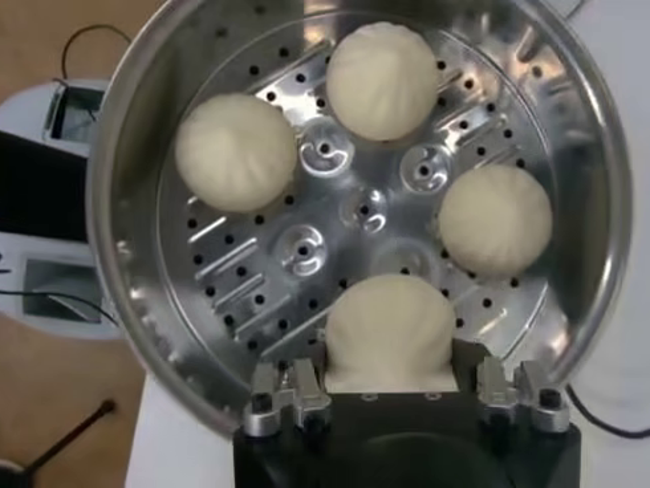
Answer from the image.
**the small cream-white steamed bun at 236,139 how wide
In cm, please.**
I'd say 7.3 cm.

